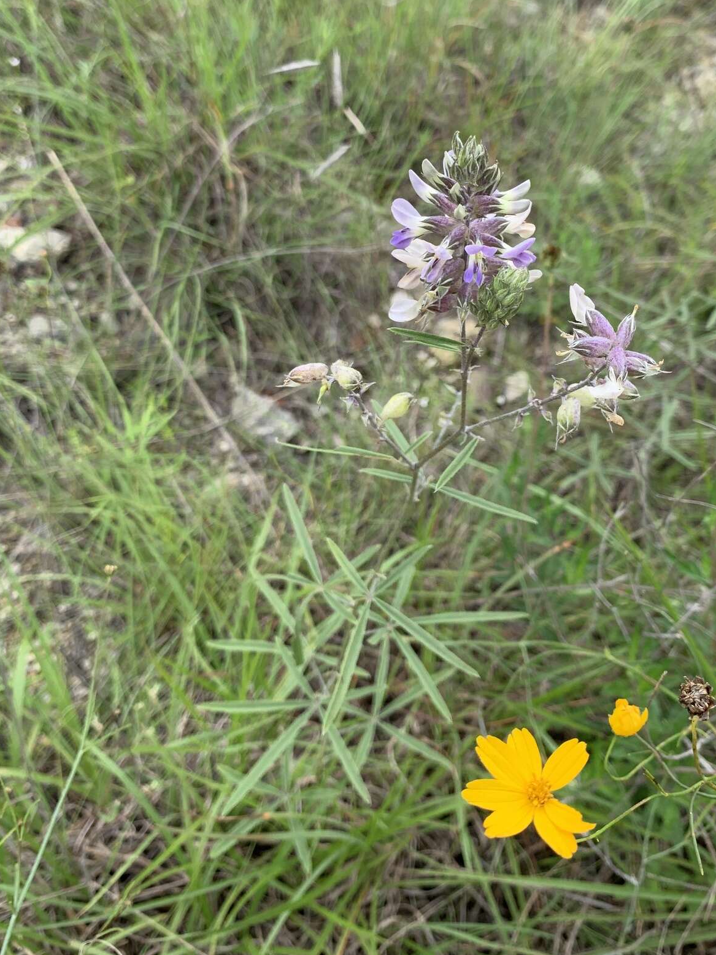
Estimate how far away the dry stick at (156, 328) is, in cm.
53.3
